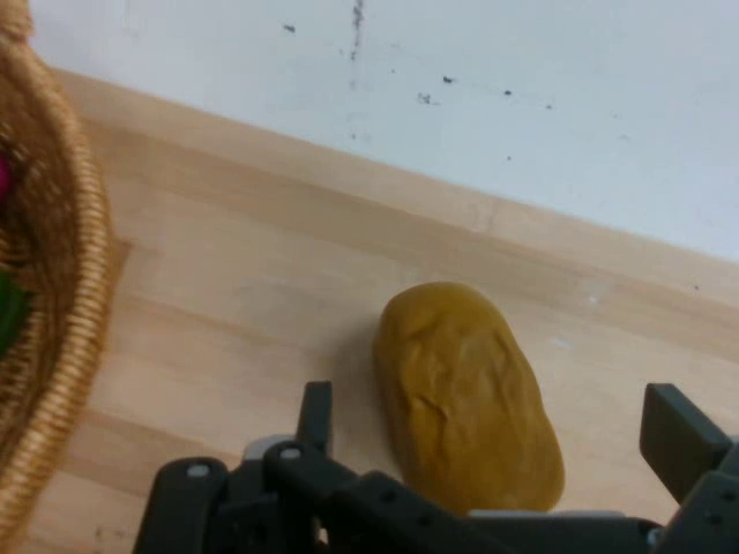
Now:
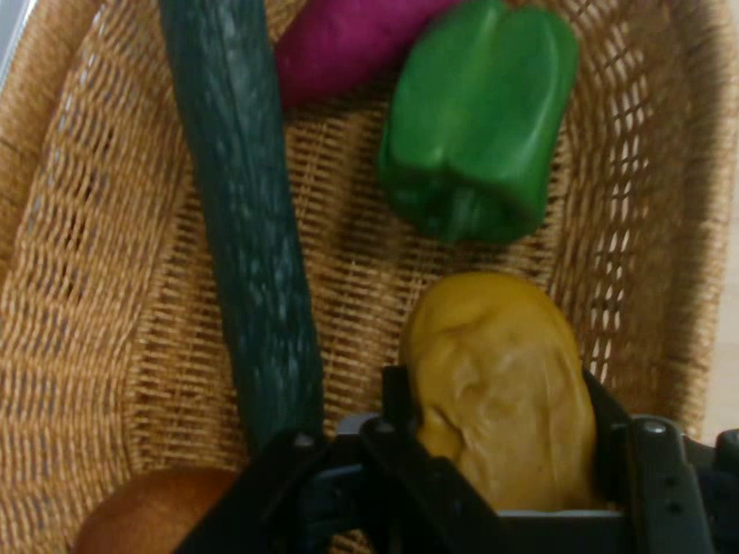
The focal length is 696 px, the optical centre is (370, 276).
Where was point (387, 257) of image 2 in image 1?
out of view
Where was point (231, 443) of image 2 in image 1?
out of view
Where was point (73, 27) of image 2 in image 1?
out of view
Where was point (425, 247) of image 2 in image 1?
out of view
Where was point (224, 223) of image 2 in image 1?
out of view
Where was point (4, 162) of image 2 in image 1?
out of view
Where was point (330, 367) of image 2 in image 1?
out of view
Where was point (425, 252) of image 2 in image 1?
out of view
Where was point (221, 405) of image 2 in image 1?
out of view
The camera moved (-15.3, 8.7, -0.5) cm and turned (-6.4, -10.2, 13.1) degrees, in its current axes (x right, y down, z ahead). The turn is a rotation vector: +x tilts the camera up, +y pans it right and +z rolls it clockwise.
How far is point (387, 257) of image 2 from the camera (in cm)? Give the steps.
Same point in image 1: out of view, so can't triangulate
Depth by eye: about 29.2 cm
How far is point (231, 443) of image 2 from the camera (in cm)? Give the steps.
Same point in image 1: out of view, so can't triangulate
Depth by eye: about 28.4 cm
